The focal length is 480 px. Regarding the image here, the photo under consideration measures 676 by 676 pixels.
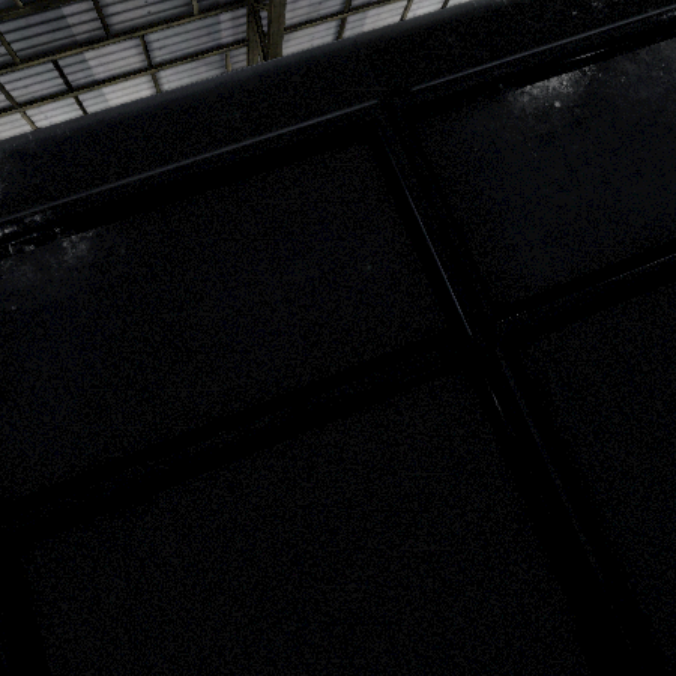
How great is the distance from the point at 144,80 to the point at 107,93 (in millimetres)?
731

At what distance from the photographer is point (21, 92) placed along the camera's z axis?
23.3 feet

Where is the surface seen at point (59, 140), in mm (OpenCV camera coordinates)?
(-1108, -791, 1724)

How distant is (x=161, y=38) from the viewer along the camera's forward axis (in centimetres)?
728

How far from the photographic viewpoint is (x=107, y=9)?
6.31 m

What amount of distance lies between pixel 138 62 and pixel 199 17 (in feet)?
4.46

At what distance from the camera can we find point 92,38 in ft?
21.9

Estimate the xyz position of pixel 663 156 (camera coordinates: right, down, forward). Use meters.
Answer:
(1.43, -0.83, 2.26)

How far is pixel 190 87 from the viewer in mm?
1839

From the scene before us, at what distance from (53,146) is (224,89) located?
28.5 inches

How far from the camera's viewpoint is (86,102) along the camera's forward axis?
314 inches

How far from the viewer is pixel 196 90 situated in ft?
6.05

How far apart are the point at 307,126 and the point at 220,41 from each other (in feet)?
25.4

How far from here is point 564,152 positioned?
85.7 inches

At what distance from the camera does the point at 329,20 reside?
8553mm

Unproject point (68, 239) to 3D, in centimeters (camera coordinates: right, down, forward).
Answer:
(-107, -40, 175)
